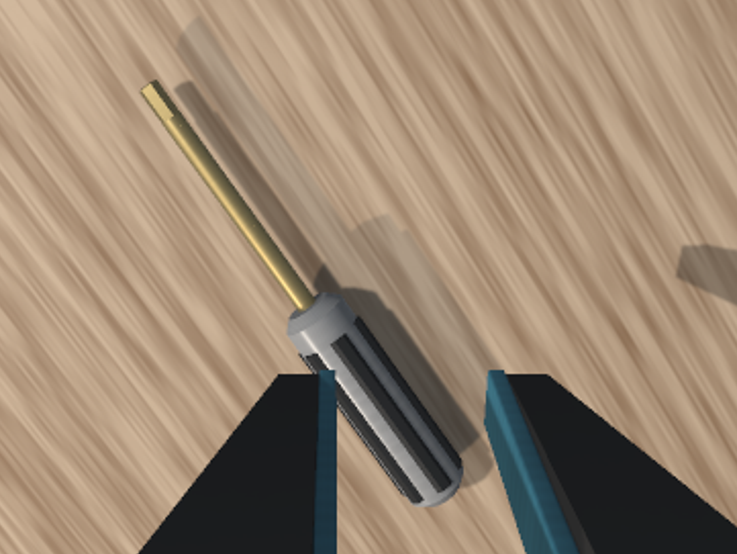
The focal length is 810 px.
what is distance between pixel (611,242) and the screwdriver at (335,344)
No need to be exact. The direct distance between pixel (611,242) and the screwdriver at (335,344) works out to 8 centimetres.
Please give distance of pixel (715,348) from pixel (17,495). No need to be exact. A string stretched from pixel (715,348) to pixel (17,495) would measure 21 centimetres.
At what distance from the camera does pixel (17,495) appear? No need to be exact. The photo places pixel (17,495) at a depth of 24 centimetres.
From the viewpoint of this shot, is pixel (60,546) under 42 centimetres away? Yes
